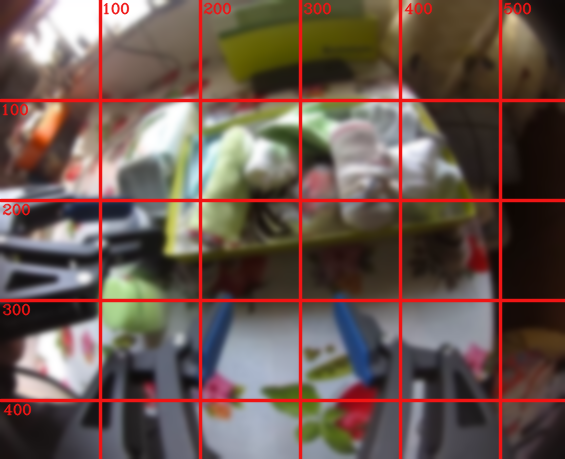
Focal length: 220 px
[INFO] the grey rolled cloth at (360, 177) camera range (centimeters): 13
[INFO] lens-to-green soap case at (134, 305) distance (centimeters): 15
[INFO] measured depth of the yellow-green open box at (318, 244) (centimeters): 16
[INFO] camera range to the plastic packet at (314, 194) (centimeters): 16
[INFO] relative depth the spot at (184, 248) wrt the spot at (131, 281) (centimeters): 4
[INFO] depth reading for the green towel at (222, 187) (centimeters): 16
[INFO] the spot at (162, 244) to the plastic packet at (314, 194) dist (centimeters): 11
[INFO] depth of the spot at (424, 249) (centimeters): 17
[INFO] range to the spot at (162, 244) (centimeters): 12
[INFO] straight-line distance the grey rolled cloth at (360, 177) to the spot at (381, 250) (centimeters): 8
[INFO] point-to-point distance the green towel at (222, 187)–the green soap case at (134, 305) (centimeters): 13
